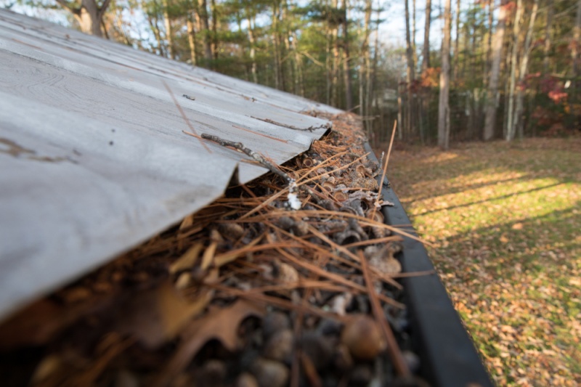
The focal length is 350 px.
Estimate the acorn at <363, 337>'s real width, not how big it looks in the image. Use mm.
17 mm
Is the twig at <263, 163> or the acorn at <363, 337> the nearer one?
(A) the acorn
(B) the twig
(A)
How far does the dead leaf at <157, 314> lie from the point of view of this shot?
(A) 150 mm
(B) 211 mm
(A)
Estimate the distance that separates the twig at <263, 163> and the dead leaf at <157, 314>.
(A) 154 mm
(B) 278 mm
(A)
